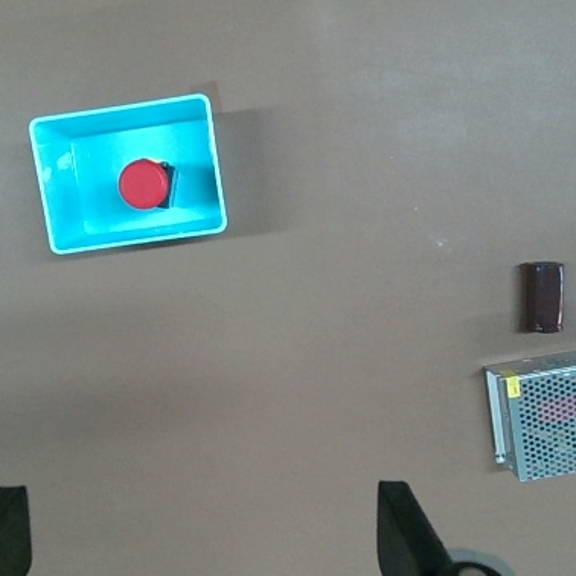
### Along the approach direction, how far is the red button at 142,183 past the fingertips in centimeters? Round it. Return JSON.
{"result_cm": 30}

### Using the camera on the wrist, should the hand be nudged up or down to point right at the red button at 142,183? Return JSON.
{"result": "up"}

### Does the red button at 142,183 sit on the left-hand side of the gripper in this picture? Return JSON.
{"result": true}

